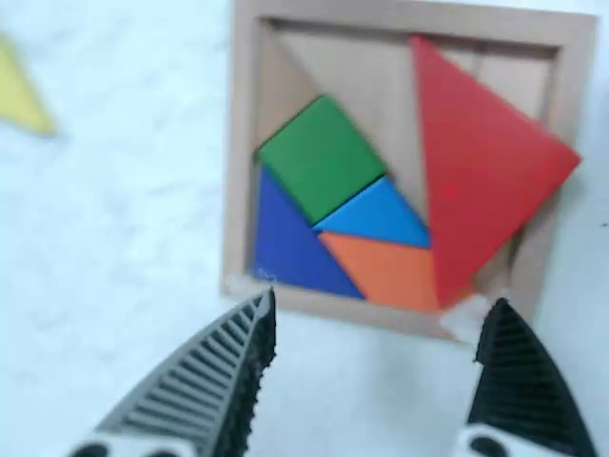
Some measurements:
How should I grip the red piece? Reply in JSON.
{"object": "red triangle", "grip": "pinch two opposite edges", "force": "gentle", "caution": "avoid knocking the neighbouring pieces"}

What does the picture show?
A gripper is over a wooden tray holding colourful geometric puzzle pieces, with a large red triangle resting askew and a yellow piece lying off to the left.

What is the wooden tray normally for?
Holding puzzle pieces

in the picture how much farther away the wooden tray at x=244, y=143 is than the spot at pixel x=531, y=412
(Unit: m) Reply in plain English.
Subtracting the depth of the spot at pixel x=531, y=412 from that of the wooden tray at x=244, y=143 gives 0.095m.

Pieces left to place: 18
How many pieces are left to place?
There are 18 pieces left to place.

